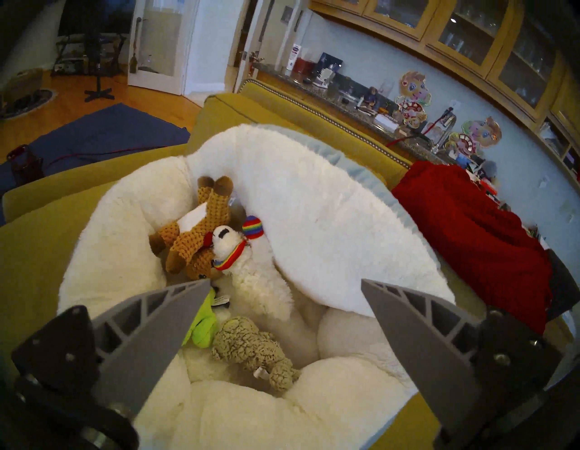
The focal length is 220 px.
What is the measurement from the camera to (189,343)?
0.281 meters

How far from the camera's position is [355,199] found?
0.822 ft

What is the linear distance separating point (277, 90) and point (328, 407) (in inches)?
36.45

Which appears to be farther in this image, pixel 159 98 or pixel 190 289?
pixel 159 98

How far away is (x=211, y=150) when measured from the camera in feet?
1.141

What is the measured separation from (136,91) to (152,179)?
329.9cm

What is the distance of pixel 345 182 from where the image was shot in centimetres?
25.7

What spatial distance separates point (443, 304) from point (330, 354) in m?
0.268

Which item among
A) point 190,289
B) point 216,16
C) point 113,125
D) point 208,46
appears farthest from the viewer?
point 208,46

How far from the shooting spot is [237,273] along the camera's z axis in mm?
313

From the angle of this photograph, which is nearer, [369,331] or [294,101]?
[369,331]

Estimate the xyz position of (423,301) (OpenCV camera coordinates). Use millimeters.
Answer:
(51, 29, 76)

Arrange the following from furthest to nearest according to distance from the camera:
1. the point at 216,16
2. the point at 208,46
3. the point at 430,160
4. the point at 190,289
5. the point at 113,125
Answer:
the point at 208,46 → the point at 216,16 → the point at 113,125 → the point at 430,160 → the point at 190,289

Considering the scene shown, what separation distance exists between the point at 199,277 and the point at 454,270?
0.525m

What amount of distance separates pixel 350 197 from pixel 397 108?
1762 millimetres

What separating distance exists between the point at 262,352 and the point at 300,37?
2.270 metres

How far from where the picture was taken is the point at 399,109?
1571 millimetres

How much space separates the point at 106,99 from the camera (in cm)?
218.3

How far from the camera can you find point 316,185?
26.5 cm

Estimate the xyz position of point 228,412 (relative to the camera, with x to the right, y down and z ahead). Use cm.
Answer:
(-5.4, 17.6, 18.0)

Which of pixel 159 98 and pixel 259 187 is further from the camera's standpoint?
pixel 159 98

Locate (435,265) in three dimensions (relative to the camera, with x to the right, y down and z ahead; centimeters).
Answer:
(16.6, 4.7, 22.9)

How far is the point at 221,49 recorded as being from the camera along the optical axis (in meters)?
2.903
